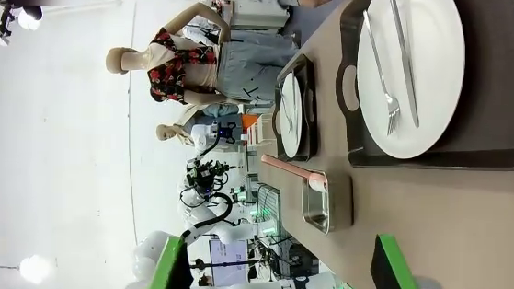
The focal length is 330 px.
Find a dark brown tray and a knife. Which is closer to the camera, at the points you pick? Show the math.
Dark brown tray: pixel (302, 68), depth ≈ 91.0 cm
Knife: pixel (408, 73), depth ≈ 43.9 cm
Comparison: 43.9 < 91.0
Closer to the camera: knife
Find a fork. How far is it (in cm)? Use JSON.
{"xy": [392, 102], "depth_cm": 48.1}
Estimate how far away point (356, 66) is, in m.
0.605
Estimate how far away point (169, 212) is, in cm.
471.4
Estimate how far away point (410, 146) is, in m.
0.424
